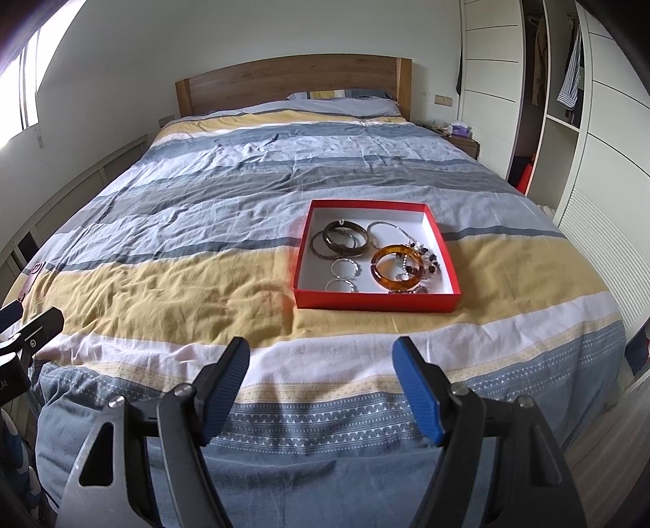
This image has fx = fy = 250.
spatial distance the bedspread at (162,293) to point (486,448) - 440 millimetres.
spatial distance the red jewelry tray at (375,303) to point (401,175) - 445 millimetres.
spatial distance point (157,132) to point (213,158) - 1579 millimetres.
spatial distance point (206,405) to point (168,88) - 2384 millimetres.
